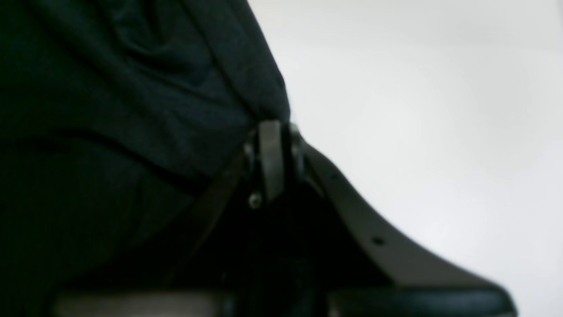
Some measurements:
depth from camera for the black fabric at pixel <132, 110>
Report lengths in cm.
13.2 centimetres
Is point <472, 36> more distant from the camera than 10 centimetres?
yes
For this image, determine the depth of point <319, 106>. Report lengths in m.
0.132 metres
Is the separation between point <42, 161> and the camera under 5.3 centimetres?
no
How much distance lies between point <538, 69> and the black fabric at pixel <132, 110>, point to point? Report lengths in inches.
9.7 inches
